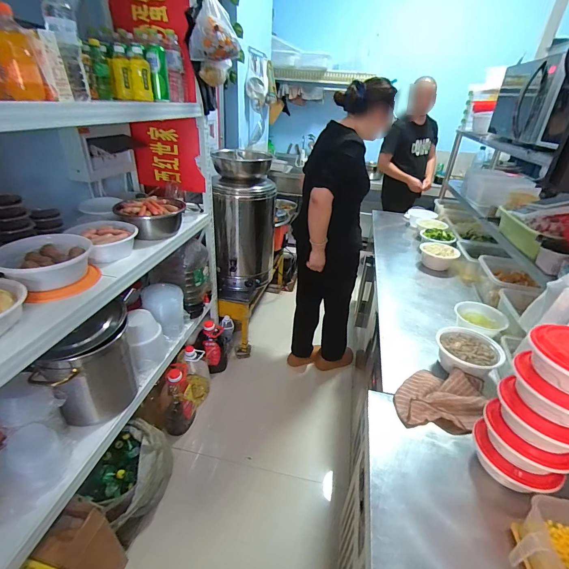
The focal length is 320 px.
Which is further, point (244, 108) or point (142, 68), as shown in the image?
point (244, 108)

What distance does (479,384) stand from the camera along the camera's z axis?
927 mm

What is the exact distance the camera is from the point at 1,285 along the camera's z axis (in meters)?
0.926

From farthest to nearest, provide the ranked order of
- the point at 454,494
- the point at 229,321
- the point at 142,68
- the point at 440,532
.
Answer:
the point at 229,321 → the point at 142,68 → the point at 454,494 → the point at 440,532

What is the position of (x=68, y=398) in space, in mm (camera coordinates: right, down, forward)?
(-721, 382, 1084)

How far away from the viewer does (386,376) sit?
0.971 metres

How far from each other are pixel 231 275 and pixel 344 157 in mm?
1045

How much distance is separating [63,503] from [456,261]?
182.7cm

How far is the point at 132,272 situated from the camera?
115.7 centimetres

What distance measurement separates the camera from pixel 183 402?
1681 millimetres

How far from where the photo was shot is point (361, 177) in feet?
4.708

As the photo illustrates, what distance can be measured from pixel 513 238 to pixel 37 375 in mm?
1715

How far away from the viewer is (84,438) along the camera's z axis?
3.687 ft

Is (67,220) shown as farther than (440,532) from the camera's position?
Yes

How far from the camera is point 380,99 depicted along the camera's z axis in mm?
1452

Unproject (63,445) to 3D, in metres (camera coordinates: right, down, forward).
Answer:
(-0.717, 0.522, 1.051)

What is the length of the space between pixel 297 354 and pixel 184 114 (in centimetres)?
155.0

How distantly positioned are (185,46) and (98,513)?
1.702 meters

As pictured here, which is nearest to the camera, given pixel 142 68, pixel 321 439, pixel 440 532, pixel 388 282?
pixel 440 532

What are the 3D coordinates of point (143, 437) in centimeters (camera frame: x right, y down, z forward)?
(-57.3, 62.1, 131.8)

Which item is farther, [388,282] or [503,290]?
[388,282]

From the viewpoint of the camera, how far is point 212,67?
132.5cm

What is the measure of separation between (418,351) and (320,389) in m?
0.973
